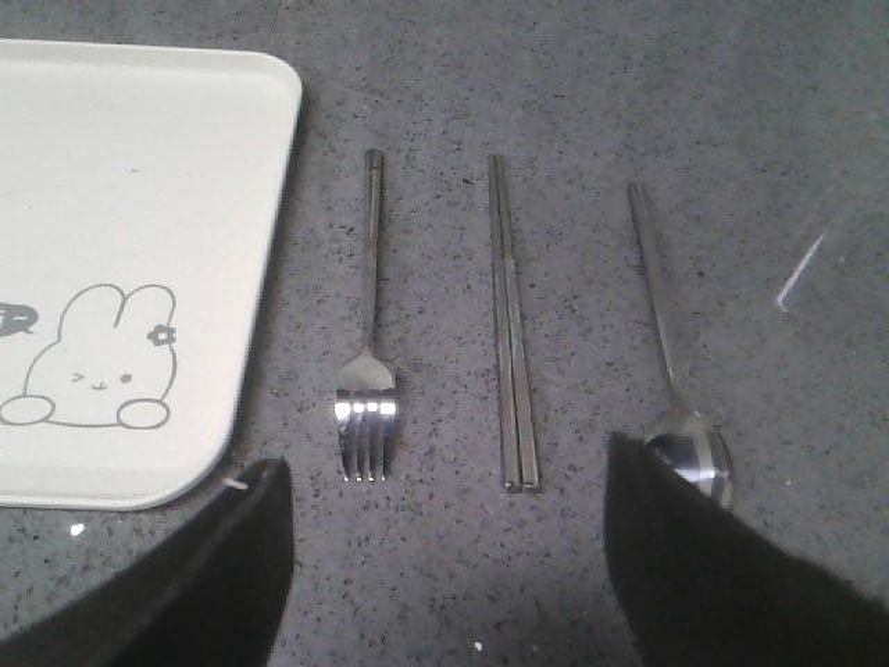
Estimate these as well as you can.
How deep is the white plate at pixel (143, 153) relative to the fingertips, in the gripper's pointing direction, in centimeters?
About 26.8cm along the axis.
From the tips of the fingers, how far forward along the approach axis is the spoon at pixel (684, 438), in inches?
5.9in along the approach axis.
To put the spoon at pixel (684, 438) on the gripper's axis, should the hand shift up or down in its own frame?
Move the gripper down.
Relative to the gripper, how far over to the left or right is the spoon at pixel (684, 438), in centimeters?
That's 9.6cm right.
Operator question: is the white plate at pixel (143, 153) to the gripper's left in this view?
Yes.
